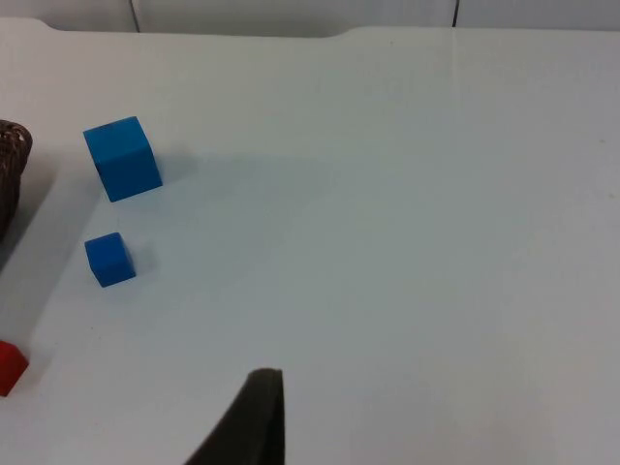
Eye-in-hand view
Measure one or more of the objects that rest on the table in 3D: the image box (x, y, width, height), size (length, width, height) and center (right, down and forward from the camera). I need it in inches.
- small blue cube: [85, 232, 51, 55], [1.2, 1.2, 1.1], [-6.3, 1.0, 18.9] in

